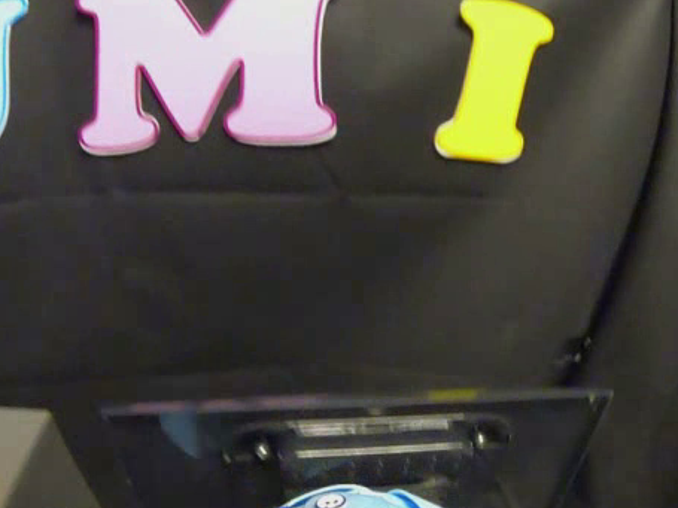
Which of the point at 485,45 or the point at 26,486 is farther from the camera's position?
the point at 485,45

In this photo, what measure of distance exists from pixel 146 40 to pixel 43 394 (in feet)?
2.309

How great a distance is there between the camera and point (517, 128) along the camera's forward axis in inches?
26.44

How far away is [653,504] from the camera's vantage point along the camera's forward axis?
63.0 cm

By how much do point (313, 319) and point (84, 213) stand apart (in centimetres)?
40.4

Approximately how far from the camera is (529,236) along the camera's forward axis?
0.747 metres

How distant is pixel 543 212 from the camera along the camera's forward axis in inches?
28.87

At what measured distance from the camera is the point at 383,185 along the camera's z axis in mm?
683

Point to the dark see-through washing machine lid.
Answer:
[358,450]

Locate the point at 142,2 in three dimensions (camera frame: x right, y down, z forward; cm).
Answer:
(-25.9, -40.4, 51.9)

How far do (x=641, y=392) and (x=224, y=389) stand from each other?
0.755 meters

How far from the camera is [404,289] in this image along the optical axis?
2.480 ft

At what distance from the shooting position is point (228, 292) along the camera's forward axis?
2.349 feet

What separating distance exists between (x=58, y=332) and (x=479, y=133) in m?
0.752

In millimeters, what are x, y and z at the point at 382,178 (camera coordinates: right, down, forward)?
(61, -126, 679)

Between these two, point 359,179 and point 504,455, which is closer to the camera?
point 504,455

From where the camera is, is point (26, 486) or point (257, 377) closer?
point (26, 486)

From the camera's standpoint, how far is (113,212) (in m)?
0.637
